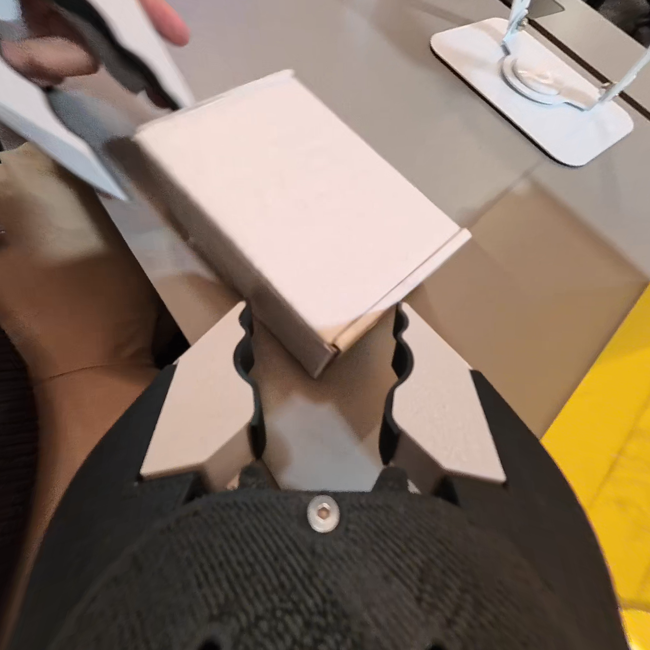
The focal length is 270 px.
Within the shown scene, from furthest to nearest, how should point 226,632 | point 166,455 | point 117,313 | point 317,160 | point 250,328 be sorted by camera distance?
point 117,313 → point 317,160 → point 250,328 → point 166,455 → point 226,632

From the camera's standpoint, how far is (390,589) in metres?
0.04

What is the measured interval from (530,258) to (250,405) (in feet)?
0.85

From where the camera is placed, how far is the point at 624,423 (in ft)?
0.44

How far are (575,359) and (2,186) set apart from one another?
1.618 feet

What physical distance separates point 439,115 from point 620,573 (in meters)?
0.35

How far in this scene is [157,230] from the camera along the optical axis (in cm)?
18.1

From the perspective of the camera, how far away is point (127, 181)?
7.48 inches

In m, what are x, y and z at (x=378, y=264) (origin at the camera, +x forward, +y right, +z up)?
(0.134, 0.026, 0.030)

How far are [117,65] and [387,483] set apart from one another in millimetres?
259

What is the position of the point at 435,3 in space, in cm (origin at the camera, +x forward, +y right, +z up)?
(35.5, 14.3, 41.9)

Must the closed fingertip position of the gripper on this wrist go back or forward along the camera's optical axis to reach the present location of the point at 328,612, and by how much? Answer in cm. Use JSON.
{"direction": "back", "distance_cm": 11.3}

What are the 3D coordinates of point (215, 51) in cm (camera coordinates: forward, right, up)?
(25.2, -10.1, 25.3)

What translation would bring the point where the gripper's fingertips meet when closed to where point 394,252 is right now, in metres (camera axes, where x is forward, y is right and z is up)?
(-0.014, 0.035, 0.022)

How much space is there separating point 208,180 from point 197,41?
231 millimetres

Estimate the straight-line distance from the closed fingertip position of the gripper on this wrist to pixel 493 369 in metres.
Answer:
0.13

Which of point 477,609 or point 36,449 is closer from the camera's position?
point 477,609

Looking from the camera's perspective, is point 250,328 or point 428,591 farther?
point 250,328

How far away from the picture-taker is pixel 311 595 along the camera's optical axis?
41 millimetres

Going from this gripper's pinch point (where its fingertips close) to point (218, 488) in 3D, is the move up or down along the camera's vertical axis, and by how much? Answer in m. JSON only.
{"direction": "down", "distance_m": 0.054}

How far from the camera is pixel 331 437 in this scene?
15.5 centimetres

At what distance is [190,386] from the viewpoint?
8.1 centimetres

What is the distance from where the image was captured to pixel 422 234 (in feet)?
0.48

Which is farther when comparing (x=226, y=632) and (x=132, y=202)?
(x=132, y=202)

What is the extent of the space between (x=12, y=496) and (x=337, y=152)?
27.0 centimetres

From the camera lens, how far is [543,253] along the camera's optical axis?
9.17 inches

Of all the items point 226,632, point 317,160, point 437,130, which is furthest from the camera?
point 437,130
